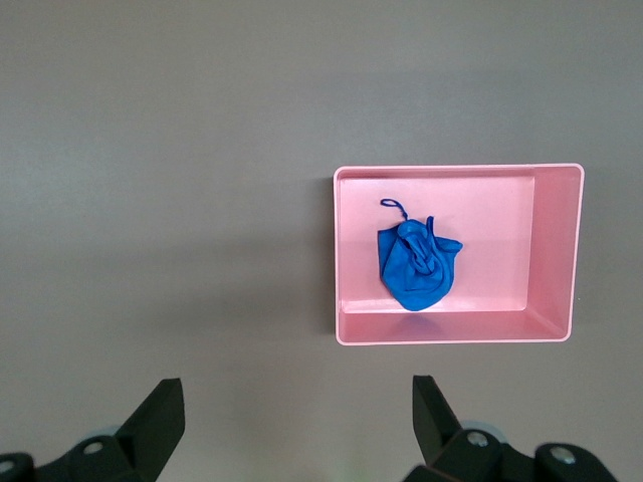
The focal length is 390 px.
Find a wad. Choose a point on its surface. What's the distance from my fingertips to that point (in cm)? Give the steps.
Where the fingertips would meet: at (298, 384), depth ≈ 16.4 cm
Wad: at (418, 265), depth ≈ 56.8 cm
Ahead = object depth - fingertip depth = 56.8 - 16.4 = 40.4 cm
Right of the fingertips ≈ 14.9 cm
Down from the fingertips ≈ -2.6 cm
Straight-line distance = sqrt(ahead^2 + right^2 + down^2) = sqrt(40.4^2 + 14.9^2 + (-2.6)^2) = 43.1 cm
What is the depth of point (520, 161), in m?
0.58
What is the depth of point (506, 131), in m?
0.57
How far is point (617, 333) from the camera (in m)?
0.62
